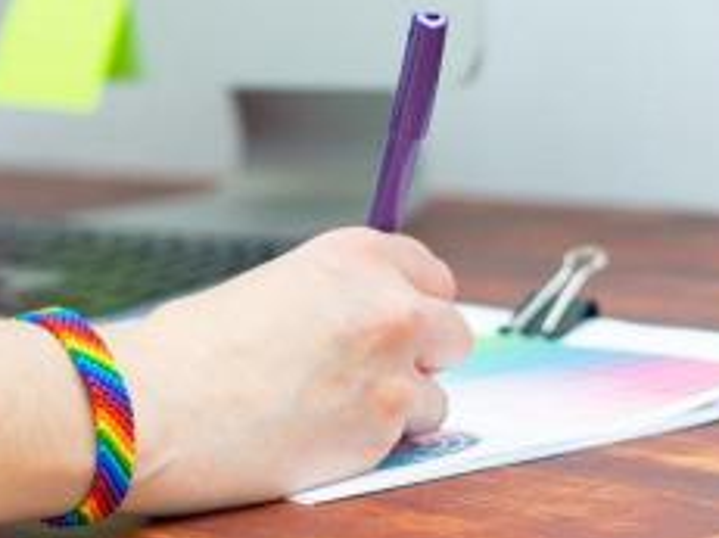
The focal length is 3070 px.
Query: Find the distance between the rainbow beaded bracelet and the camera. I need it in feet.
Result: 3.1 feet
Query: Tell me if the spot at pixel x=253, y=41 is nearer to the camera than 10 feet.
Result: Yes
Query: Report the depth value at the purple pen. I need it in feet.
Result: 3.4 feet
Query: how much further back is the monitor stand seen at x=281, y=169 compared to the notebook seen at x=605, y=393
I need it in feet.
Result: 1.8 feet
